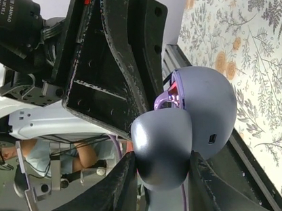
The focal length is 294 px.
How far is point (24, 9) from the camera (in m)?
0.252
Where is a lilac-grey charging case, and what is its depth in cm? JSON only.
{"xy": [166, 148], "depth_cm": 11.8}
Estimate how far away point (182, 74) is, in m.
0.129
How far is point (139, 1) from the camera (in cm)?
22.9
